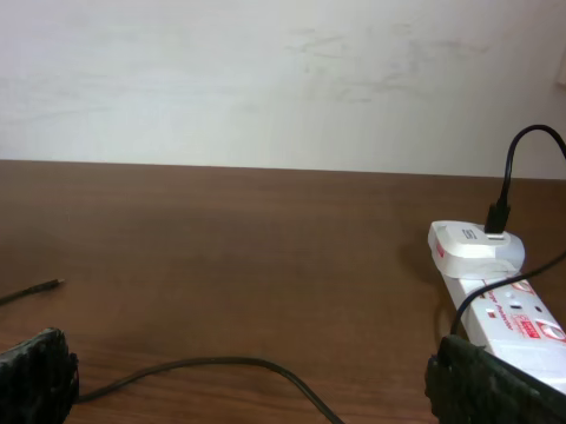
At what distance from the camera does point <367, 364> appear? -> ~11.8 inches.
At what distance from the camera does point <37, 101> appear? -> ~23.5 inches.
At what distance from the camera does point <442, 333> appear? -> ~13.0 inches.
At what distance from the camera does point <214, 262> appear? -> ~16.0 inches.
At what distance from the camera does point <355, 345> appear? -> ~12.4 inches.
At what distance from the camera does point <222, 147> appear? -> ~24.5 inches.
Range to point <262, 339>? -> ~12.5 inches.
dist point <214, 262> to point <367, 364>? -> ~7.4 inches.
